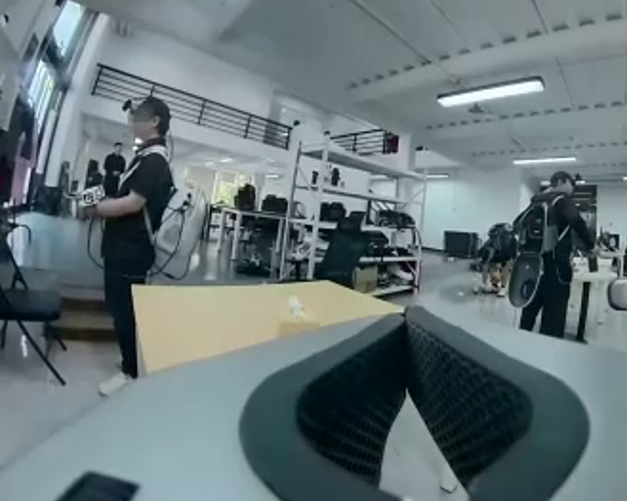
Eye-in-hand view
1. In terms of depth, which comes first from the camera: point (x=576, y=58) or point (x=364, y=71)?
point (x=576, y=58)
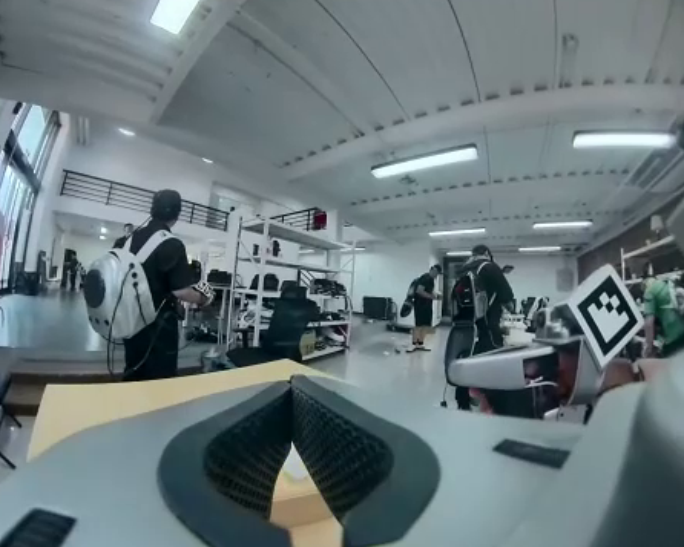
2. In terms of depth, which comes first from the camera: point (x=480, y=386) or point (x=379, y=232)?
point (x=480, y=386)
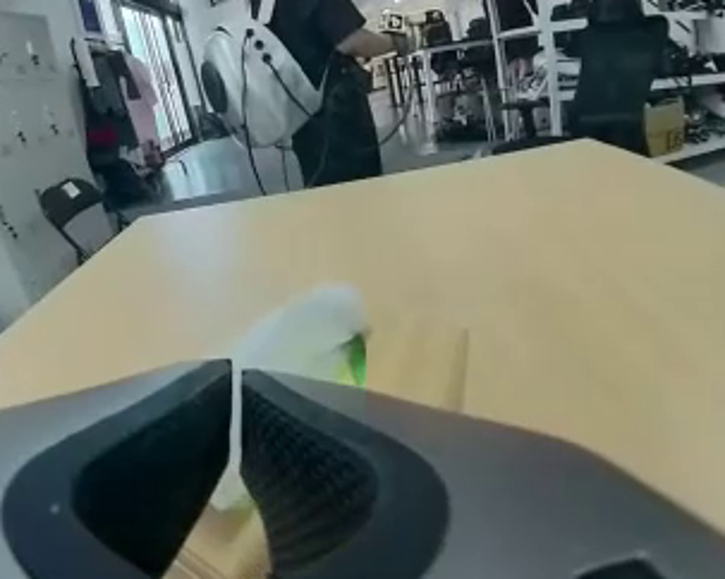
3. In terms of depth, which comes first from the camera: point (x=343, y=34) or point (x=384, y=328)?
point (x=384, y=328)
